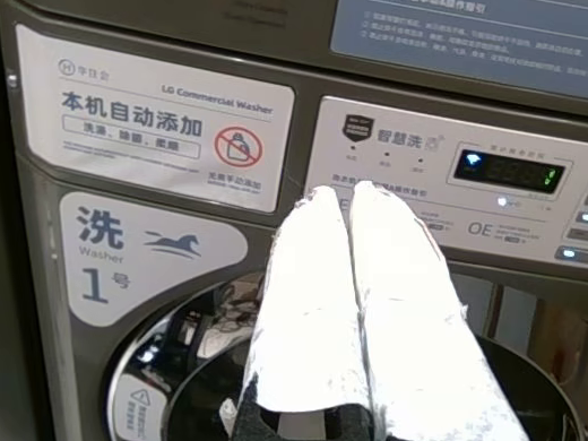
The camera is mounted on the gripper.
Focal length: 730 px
How much extra distance from the camera does pixel x=196, y=308 have compared with pixel x=240, y=14 (cm)? No need to be exact. Answer in a sentence.

My estimate is 18 cm.

Where along the depth axis is the washer near x=163, y=351, counting from the camera (cm)? No need to be exact. Answer in a sentence.

Its depth is about 66 cm.

Report the depth difference of pixel x=68, y=119 with respect to pixel x=361, y=22. Give it in cm. No need to be exact. Answer in a sentence.

My estimate is 8 cm.

